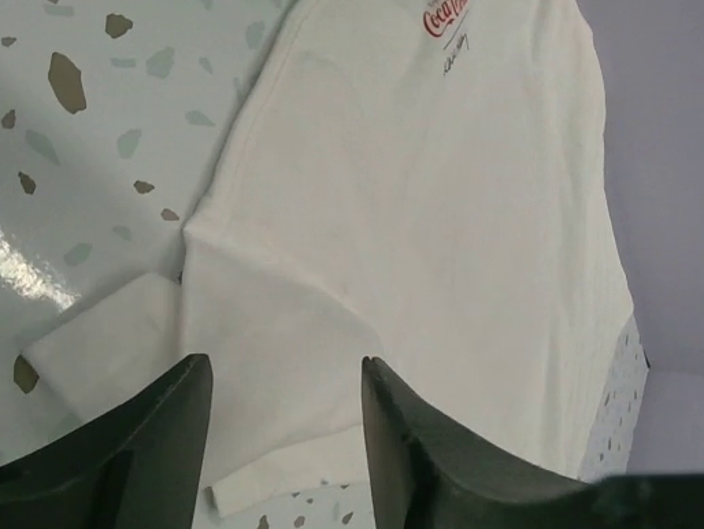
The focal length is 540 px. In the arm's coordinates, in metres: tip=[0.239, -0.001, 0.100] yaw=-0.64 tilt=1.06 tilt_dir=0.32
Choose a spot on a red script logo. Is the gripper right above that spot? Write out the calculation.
Red script logo: pixel (448, 10)
Spot straight below the gripper: (121, 328)
Gap right in the picture ≈ 0.249 m
Gap up in the picture ≈ 0.205 m
Picture right, in the arm's axes = (cos(yaw), sin(yaw)) = (cos(-0.64), sin(-0.64)) = (0.802, -0.597)
Picture up, in the arm's axes = (-sin(yaw), cos(yaw)) = (0.597, 0.802)
Move = gap right × picture right + gap up × picture up = 0.249 × (0.802, -0.597) + 0.205 × (0.597, 0.802) = (0.322, 0.016) m
New position = tip + move = (0.239, -0.001) + (0.322, 0.016) = (0.561, 0.015) m
Length of the move = √(0.322² + 0.016²) = 0.322 m
Lined up (within 0.02 m)? 0.322 ≥ 0.02, so no
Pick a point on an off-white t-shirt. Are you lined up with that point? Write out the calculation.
Off-white t-shirt: pixel (415, 218)
Spot straight below the gripper: (121, 328)
Gap right in the picture ≈ 0.212 m
Gap up in the picture ≈ 0.054 m
Picture right, in the arm's axes = (cos(yaw), sin(yaw)) = (cos(-0.64), sin(-0.64)) = (0.802, -0.597)
Picture up, in the arm's axes = (-sin(yaw), cos(yaw)) = (0.597, 0.802)
Move = gap right × picture right + gap up × picture up = 0.212 × (0.802, -0.597) + 0.054 × (0.597, 0.802) = (0.202, -0.083) m
New position = tip + move = (0.239, -0.001) + (0.202, -0.083) = (0.441, -0.084) m
Length of the move = √(0.202² + (-0.083)²) = 0.218 m
Lined up (within 0.02 m)? 0.218 ≥ 0.02, so no
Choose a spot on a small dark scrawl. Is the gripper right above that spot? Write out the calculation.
Small dark scrawl: pixel (456, 59)
Spot straight below the gripper: (121, 328)
Gap right in the picture ≈ 0.263 m
Gap up in the picture ≈ 0.174 m
Picture right, in the arm's axes = (cos(yaw), sin(yaw)) = (cos(-0.64), sin(-0.64)) = (0.802, -0.597)
Picture up, in the arm's axes = (-sin(yaw), cos(yaw)) = (0.597, 0.802)
Move = gap right × picture right + gap up × picture up = 0.263 × (0.802, -0.597) + 0.174 × (0.597, 0.802) = (0.315, -0.017) m
New position = tip + move = (0.239, -0.001) + (0.315, -0.017) = (0.554, -0.018) m
Length of the move = √(0.315² + (-0.017)²) = 0.315 m
Lined up (within 0.02 m)? 0.315 ≥ 0.02, so no
